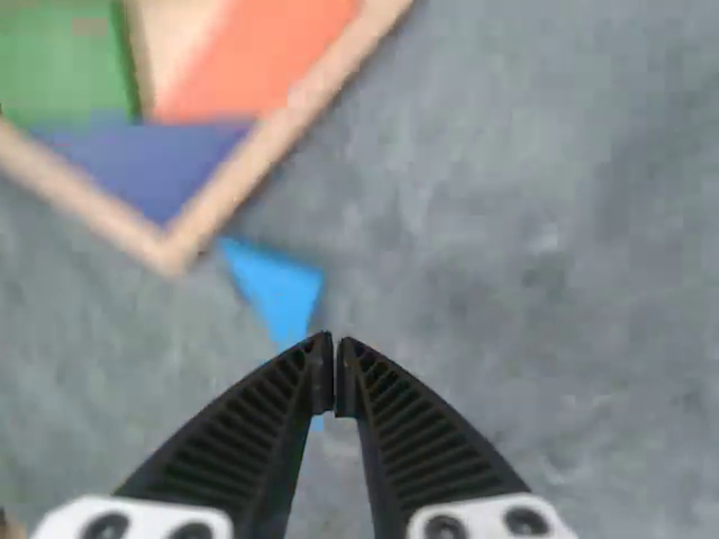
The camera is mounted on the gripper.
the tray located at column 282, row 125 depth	14.8 centimeters
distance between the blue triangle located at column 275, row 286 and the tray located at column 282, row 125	5.0 centimeters
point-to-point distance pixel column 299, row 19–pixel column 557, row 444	18.0 centimeters
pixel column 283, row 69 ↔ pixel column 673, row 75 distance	12.3 centimeters
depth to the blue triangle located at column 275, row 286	16.1 centimeters
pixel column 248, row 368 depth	18.2 centimeters
